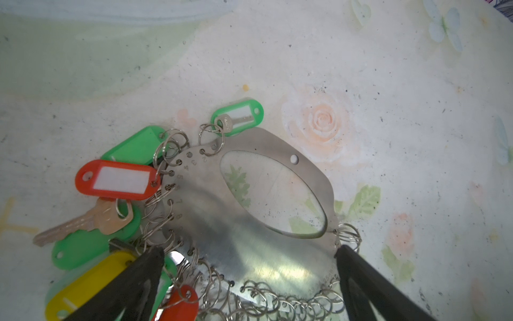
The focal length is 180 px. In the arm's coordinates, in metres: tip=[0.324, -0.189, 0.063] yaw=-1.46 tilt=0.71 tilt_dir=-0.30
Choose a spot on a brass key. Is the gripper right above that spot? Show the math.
Brass key: at (83, 222)
Going straight down, the gripper lands at: (227, 235)
Offset right in the image: about -0.091 m
Offset up in the image: about 0.015 m
Image right, in the arm's axes = (cos(yaw), sin(yaw)) = (cos(-1.46), sin(-1.46)) = (0.111, -0.994)
Image up, in the arm's axes = (-sin(yaw), cos(yaw)) = (0.994, 0.111)
Move = offset right * image right + offset up * image up = -0.091 * (0.111, -0.994) + 0.015 * (0.994, 0.111) = (0.005, 0.092) m
Target = tip + move = (0.324, -0.189) + (0.005, 0.092) = (0.329, -0.097) m
Distance to move = sqrt(0.005^2 + 0.092^2) = 0.092 m
Lined up (within 0.02 m)? 0.092 >= 0.02, so no
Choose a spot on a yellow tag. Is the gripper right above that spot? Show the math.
Yellow tag: at (83, 286)
Going straight down, the gripper lands at: (227, 235)
Offset right in the image: about -0.083 m
Offset up in the image: about -0.017 m
Image right, in the arm's axes = (cos(yaw), sin(yaw)) = (cos(-1.46), sin(-1.46)) = (0.111, -0.994)
Image up, in the arm's axes = (-sin(yaw), cos(yaw)) = (0.994, 0.111)
Move = offset right * image right + offset up * image up = -0.083 * (0.111, -0.994) + (-0.017) * (0.994, 0.111) = (-0.026, 0.081) m
Target = tip + move = (0.324, -0.189) + (-0.026, 0.081) = (0.298, -0.108) m
Distance to move = sqrt((-0.026)^2 + 0.081^2) = 0.085 m
Lined up (within 0.02 m)? 0.085 >= 0.02, so no
